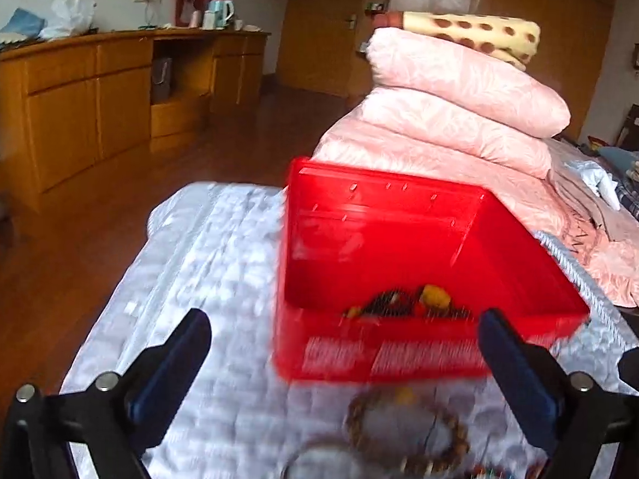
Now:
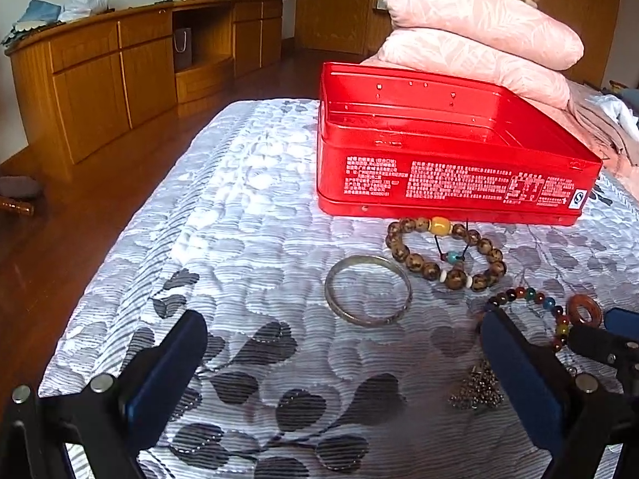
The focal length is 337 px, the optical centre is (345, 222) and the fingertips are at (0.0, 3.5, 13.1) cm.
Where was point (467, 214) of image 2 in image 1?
[436, 376]
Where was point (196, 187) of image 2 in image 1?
[143, 328]
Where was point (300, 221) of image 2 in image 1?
[255, 387]
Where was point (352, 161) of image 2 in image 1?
[314, 340]
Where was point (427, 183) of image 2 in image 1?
[395, 360]
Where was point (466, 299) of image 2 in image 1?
out of view
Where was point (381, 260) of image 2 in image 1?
[339, 446]
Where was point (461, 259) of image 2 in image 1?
[424, 445]
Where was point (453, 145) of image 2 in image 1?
[427, 325]
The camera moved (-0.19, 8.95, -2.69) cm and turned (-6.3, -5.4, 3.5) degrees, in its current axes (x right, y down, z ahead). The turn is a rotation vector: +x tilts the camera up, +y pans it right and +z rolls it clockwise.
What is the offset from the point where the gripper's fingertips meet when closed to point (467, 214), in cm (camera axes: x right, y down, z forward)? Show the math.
Same point in image 1: (436, 376)
Lens distortion: too large to triangulate
Estimated depth ≈ 24.9 cm
Right of the camera ≈ 9.4 cm
Down from the camera ≈ -0.6 cm
From the fingertips = (right, down, depth) - fingertips = (9.4, -0.6, 24.9) - (0.0, 3.5, 13.1) = (9.4, -4.1, 11.8) cm
Is that point where the fingertips would close? no
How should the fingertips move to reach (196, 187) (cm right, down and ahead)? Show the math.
Same point in image 1: (143, 328)
Lens distortion: too large to triangulate
Estimated depth ≈ 25.6 cm
Right of the camera ≈ -12.2 cm
Down from the camera ≈ -2.9 cm
From the fingertips = (right, down, depth) - fingertips = (-12.2, -2.9, 25.6) - (0.0, 3.5, 13.1) = (-12.2, -6.4, 12.5) cm
Is that point where the fingertips would close? no
